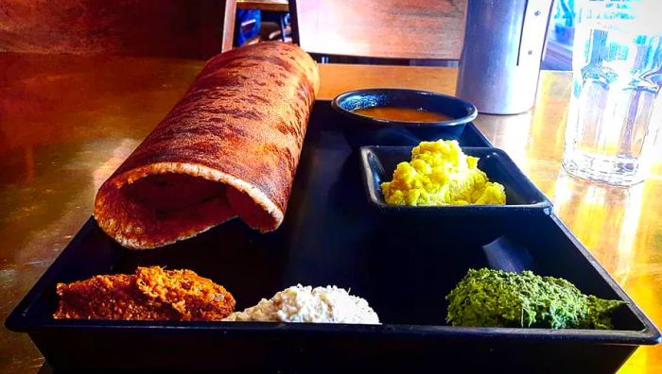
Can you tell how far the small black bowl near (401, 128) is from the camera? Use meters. The camera is 0.515 meters from the small black bowl near (401, 128).
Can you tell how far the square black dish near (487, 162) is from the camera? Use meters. The camera is 0.470 meters from the square black dish near (487, 162).
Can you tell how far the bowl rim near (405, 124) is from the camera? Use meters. The camera is 0.513 meters from the bowl rim near (405, 124).
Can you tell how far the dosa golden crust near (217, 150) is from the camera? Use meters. The camera is 0.427 meters from the dosa golden crust near (217, 150).
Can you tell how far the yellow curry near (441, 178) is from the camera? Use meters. The camera is 0.429 meters from the yellow curry near (441, 178).
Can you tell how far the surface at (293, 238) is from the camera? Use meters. The camera is 0.445 meters from the surface at (293, 238).
